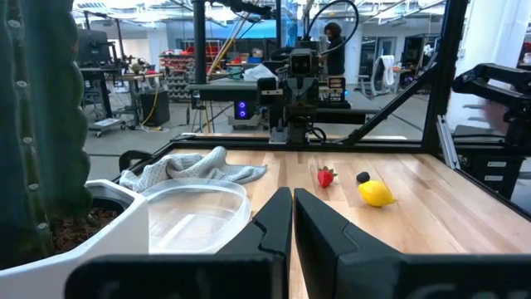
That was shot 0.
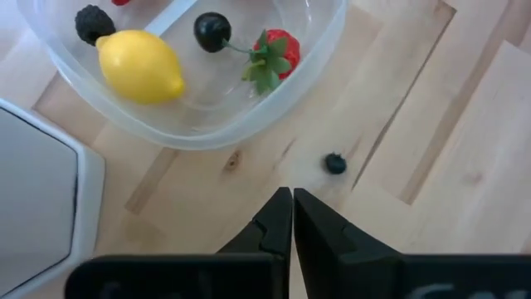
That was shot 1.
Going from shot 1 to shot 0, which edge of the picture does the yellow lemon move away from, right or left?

left

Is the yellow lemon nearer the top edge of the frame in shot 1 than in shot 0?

yes

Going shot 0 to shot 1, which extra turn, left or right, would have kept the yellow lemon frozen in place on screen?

left

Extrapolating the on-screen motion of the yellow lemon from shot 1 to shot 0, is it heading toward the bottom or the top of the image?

the bottom

